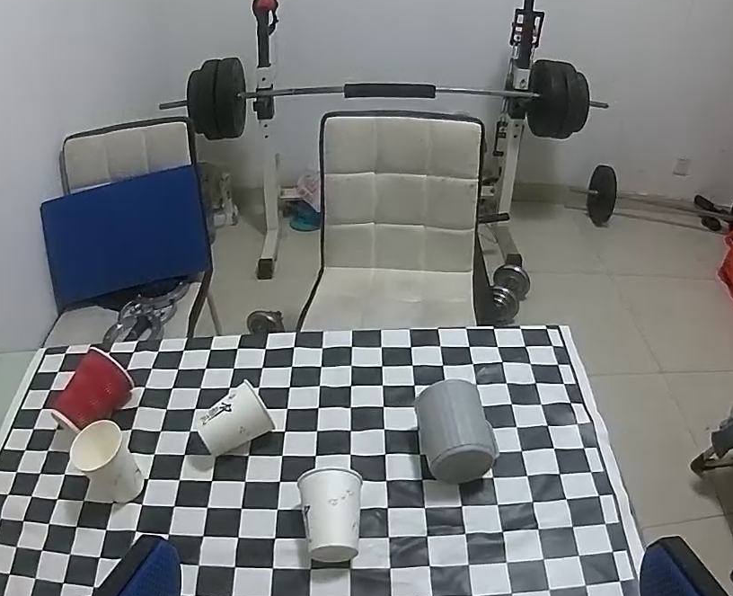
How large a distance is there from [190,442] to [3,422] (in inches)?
13.13

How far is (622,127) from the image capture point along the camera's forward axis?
7.952ft

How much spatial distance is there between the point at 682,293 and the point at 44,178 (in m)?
2.373

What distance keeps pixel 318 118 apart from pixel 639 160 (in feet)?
5.207

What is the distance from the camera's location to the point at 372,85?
6.484ft

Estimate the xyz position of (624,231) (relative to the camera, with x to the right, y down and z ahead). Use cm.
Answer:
(124.0, -35.5, 248.6)

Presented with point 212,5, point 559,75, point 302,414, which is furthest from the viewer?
point 212,5

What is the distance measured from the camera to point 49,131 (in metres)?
1.305

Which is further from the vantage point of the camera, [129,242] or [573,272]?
[573,272]

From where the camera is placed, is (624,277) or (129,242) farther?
(624,277)

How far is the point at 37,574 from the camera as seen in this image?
0.526 m

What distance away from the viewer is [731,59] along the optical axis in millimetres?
2140

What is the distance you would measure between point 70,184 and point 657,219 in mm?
2625

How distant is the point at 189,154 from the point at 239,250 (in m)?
0.938

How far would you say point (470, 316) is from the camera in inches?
52.76

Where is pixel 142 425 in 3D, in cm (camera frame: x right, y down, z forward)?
(-31.2, 16.6, 70.8)

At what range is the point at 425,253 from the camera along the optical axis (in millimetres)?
1442

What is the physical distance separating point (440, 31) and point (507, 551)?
2.132 metres

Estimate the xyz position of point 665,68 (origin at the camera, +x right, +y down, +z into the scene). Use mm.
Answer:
(1376, -1149, 2215)

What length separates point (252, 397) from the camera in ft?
2.160

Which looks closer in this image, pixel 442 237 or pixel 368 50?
pixel 442 237

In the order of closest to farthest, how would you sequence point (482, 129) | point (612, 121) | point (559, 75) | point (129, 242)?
point (482, 129) → point (129, 242) → point (559, 75) → point (612, 121)

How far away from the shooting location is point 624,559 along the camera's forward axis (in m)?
0.539
